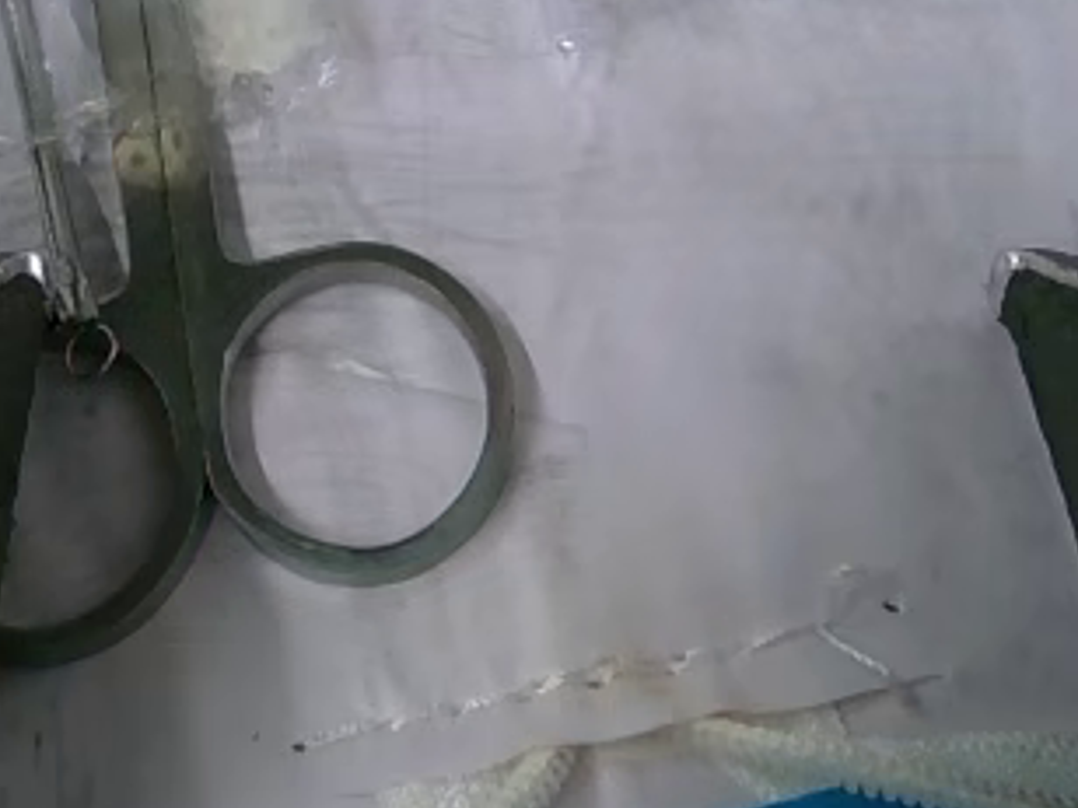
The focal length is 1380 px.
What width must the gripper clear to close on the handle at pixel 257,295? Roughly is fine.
0.02 metres

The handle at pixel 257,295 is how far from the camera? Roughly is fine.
0.11 metres

